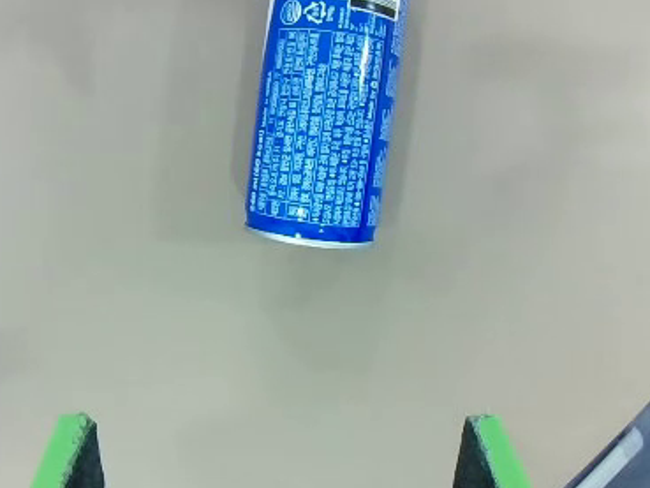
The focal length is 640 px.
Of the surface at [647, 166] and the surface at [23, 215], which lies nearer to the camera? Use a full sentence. Depth-wise, of the surface at [647, 166] and the surface at [23, 215], the nearer is the surface at [23, 215].
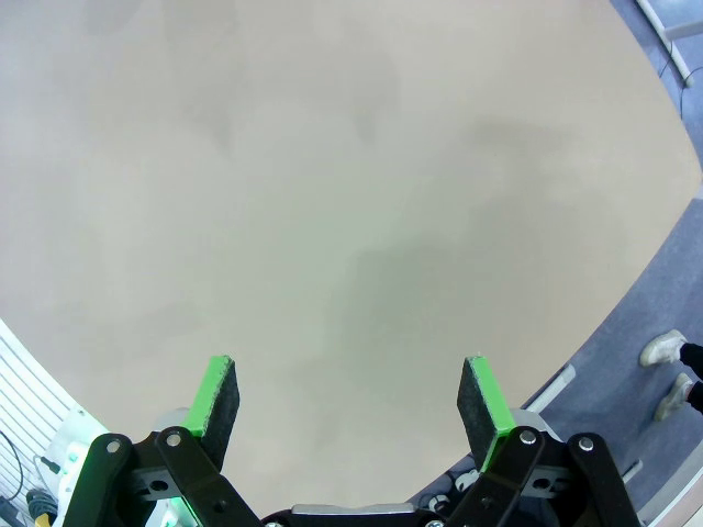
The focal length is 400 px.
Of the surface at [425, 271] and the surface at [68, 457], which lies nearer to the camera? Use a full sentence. Depth-wise, of the surface at [425, 271] and the surface at [68, 457], the nearer is the surface at [425, 271].
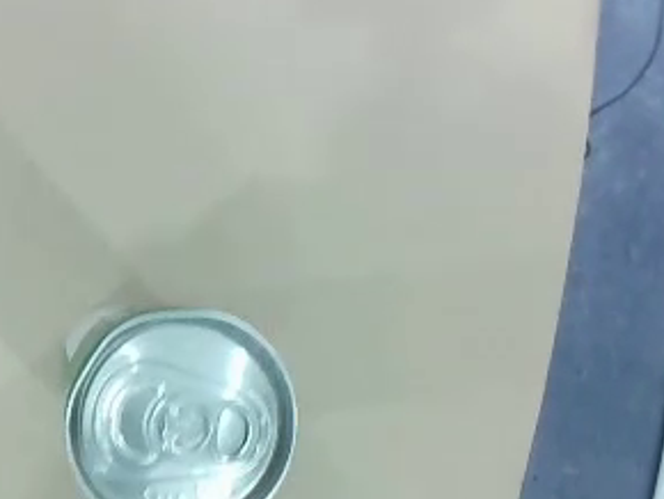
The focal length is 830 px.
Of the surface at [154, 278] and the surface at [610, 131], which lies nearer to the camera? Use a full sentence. Depth-wise, of the surface at [154, 278] and the surface at [610, 131], the nearer is the surface at [154, 278].
